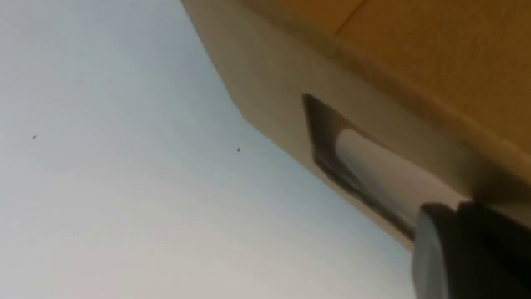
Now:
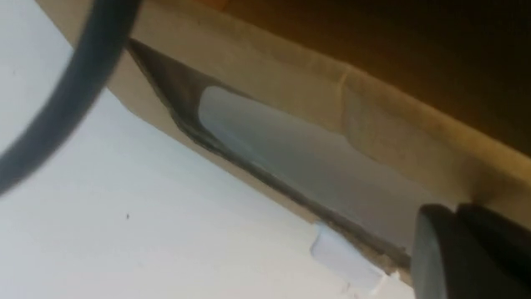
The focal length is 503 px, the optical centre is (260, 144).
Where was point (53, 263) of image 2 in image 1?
[160, 190]
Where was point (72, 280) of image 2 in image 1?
[180, 209]
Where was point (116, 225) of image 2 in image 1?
[227, 159]
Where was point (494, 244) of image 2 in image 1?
on the gripper
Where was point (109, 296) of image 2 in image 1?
[220, 229]
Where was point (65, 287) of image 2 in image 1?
[173, 215]
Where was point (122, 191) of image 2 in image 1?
[234, 126]
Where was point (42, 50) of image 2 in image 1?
out of view
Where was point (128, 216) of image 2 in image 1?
[239, 152]
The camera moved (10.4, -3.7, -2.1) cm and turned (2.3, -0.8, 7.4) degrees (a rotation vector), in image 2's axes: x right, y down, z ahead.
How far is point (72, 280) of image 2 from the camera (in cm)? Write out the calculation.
In image 1: (180, 209)
Lens distortion: small
With the camera's turn undone = (180, 209) rotated by (-2.3, 0.8, -7.4) degrees = (197, 239)
Parallax in x = 197 - 72 = 125 px
Pixels from centre = 197 - 260 = -63 px
Depth = (focal length × move right - pixels from centre × move ahead) / parallax = (503 × 10.4 - (-63) × (-2.1)) / 125 = (5231.2 - 132.3) / 125 = 5098.9 / 125 = 40.8 cm
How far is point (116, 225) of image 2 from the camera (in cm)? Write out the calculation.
In image 1: (227, 159)
Lens distortion: small
With the camera's turn undone = (227, 159) rotated by (-2.3, 0.8, -7.4) degrees = (237, 183)
Parallax in x = 237 - 116 = 121 px
Pixels from centre = 237 - 260 = -23 px
Depth = (focal length × move right - pixels from centre × move ahead) / parallax = (503 × 10.4 - (-23) × (-2.1)) / 121 = (5231.2 - 48.3) / 121 = 5182.9 / 121 = 42.8 cm
